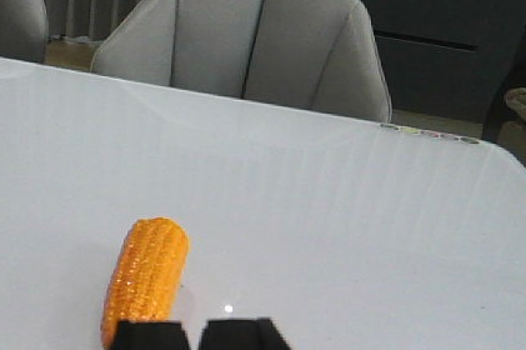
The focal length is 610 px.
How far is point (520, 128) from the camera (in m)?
1.58
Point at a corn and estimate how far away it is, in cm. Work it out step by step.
Position in the image: (145, 279)
Opposite edges: (111, 275), (177, 296)
Apparent size = sqrt((177 - 111)^2 + (296 - 275)^2) = 69 px
Physical size: about 4.4 cm
Depth = focal length * physical size / apparent size = 610 * 4.4 / 69 = 38.9 cm
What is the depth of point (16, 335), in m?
0.38
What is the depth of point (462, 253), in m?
0.56
